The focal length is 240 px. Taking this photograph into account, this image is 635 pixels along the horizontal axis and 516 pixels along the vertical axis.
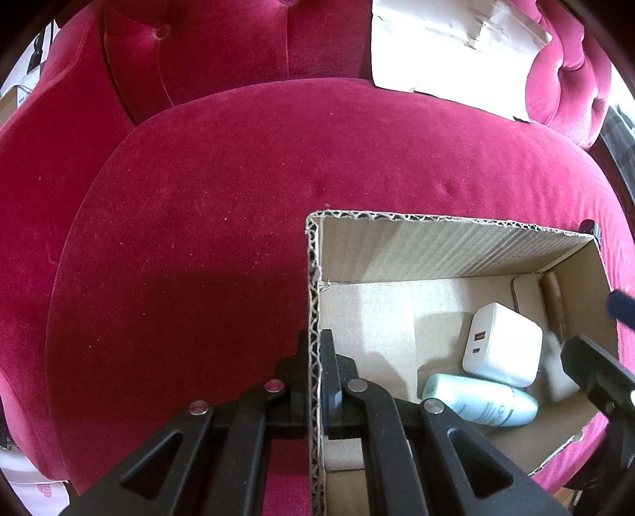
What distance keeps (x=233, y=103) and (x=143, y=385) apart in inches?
11.76

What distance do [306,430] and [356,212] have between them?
75mm

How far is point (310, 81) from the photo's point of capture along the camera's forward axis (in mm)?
246

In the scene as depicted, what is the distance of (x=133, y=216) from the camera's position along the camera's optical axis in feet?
0.561

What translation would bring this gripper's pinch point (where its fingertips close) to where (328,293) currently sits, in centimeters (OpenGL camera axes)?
(0.8, 2.4, -1.2)

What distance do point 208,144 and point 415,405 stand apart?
256mm

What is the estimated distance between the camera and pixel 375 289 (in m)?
0.142

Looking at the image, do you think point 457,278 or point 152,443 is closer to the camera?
point 152,443

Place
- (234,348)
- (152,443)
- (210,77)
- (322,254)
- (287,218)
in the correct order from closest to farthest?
(152,443), (322,254), (234,348), (287,218), (210,77)

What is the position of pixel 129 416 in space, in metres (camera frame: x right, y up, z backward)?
(-0.127, -0.098, -0.111)

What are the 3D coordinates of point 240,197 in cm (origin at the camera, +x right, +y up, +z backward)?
(-5.5, 5.8, -17.1)

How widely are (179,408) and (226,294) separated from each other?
3.12 inches

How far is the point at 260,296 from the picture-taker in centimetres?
14.3

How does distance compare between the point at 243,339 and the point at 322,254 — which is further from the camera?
the point at 243,339

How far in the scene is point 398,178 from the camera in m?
0.176

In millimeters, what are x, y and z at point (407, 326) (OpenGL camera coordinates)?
(54, -30, -134)

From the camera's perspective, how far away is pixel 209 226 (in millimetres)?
163

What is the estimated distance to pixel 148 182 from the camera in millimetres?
186

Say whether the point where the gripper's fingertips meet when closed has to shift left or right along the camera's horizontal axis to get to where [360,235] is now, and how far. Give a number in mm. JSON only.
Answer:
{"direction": "right", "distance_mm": 19}

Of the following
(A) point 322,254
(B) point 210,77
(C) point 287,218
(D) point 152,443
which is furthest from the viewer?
(B) point 210,77

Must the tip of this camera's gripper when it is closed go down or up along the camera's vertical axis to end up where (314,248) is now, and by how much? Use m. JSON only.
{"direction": "up", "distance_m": 0.043}

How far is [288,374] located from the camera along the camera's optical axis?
0.083 m

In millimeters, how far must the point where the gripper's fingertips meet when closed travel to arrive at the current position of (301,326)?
11

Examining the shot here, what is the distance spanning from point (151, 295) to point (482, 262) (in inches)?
8.50

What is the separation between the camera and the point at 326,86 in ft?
0.777

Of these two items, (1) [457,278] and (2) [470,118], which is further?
(2) [470,118]

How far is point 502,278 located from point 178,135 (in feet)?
1.119
